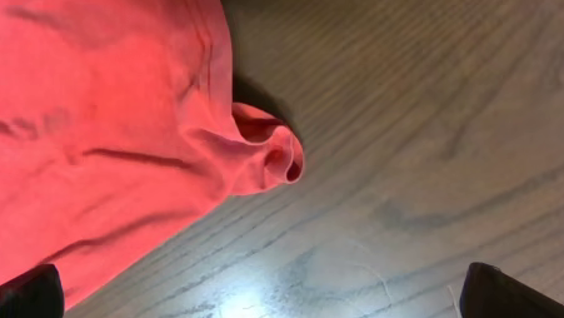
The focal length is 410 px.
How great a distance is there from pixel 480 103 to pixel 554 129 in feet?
0.16

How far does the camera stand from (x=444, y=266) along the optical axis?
0.858 ft

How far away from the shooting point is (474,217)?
10.18 inches

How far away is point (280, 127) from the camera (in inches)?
9.55

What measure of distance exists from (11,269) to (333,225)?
20.7 cm

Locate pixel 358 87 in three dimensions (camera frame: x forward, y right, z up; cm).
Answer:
(24.6, 4.6, 4.3)

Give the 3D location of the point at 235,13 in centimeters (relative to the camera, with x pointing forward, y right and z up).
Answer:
(23.7, -2.8, 8.7)

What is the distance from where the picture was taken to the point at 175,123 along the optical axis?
0.789ft

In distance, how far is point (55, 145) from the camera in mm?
240

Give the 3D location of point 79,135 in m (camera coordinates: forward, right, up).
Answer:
(0.240, -0.124, 0.014)

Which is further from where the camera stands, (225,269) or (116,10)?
(225,269)

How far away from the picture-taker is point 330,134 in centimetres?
24.8

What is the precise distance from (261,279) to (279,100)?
4.42 inches

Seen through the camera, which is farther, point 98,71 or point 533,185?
point 533,185

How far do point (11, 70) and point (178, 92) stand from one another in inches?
4.03

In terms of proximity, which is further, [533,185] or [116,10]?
[533,185]

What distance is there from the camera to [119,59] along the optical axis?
9.28 inches

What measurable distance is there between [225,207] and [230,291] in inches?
2.13

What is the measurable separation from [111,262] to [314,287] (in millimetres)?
129

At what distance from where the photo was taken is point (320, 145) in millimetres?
249

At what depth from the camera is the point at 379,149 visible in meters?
0.25
